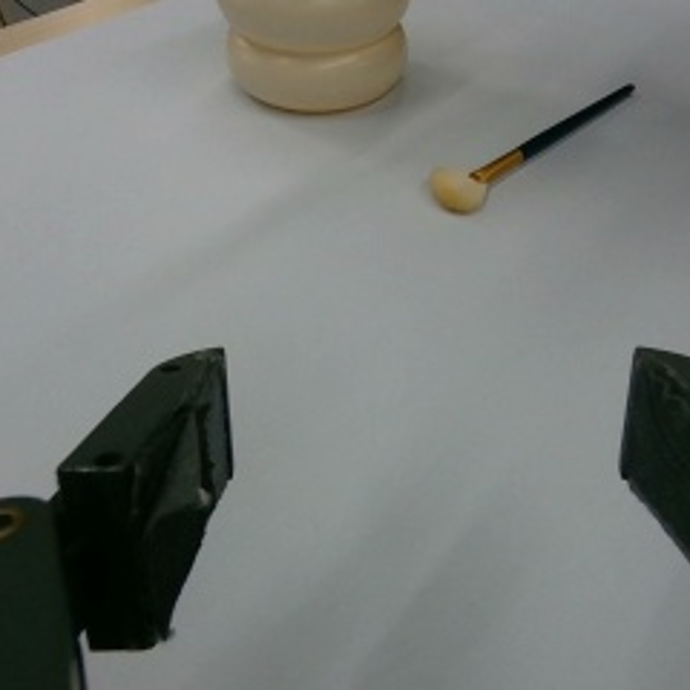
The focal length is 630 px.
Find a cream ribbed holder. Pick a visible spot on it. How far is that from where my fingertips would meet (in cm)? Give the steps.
Where the fingertips would meet: at (432, 386), depth ≈ 11.4 cm
Cream ribbed holder: at (314, 50), depth ≈ 31.4 cm
Forward = object depth − fingertip depth = 31.4 − 11.4 = 20.0 cm
Right of the fingertips ≈ -4.2 cm
Down from the fingertips ≈ -15.7 cm
Straight-line distance = √(forward² + right² + down²) = √(20.0² + (-4.2)² + (-15.7)²) = 25.8 cm
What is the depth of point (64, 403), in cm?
21.5
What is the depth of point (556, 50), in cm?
41.1
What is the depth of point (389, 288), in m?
0.255
